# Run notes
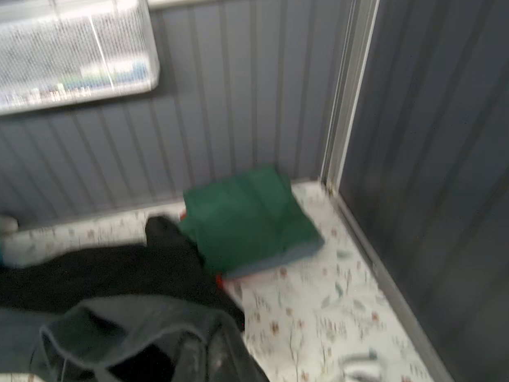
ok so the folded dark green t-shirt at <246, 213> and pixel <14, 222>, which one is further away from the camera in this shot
pixel <14, 222>

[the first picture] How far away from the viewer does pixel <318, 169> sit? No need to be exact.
approx. 80 cm

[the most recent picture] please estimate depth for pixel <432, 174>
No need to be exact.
approx. 47 cm

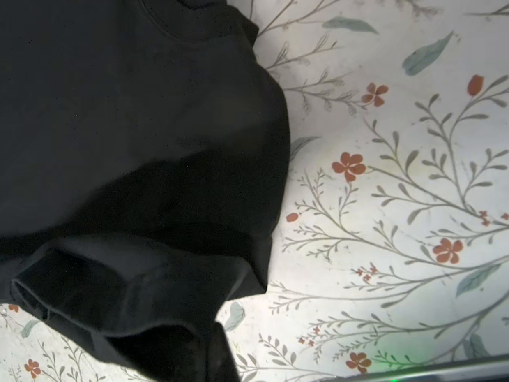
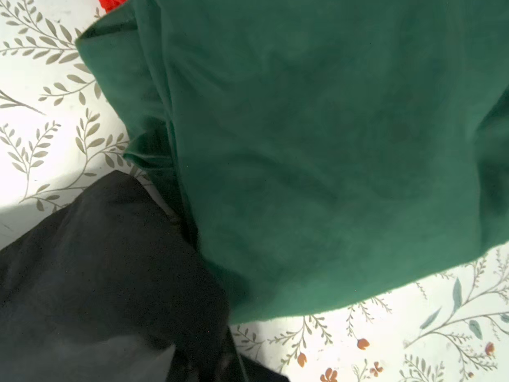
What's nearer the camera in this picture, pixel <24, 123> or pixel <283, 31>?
pixel <283, 31>

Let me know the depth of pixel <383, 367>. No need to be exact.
approx. 27 cm

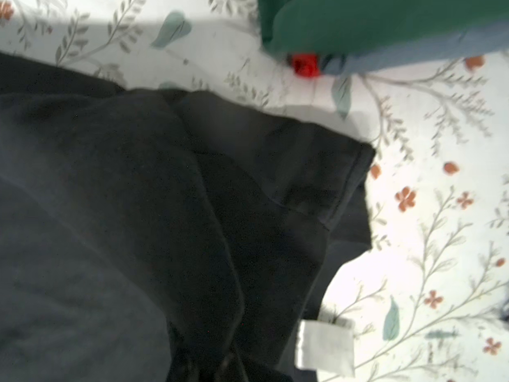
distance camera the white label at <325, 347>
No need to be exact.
approx. 23 cm

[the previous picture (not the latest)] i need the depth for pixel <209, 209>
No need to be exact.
approx. 12 cm

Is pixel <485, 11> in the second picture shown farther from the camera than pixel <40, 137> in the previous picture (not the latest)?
yep

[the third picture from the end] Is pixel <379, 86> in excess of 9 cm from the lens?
yep

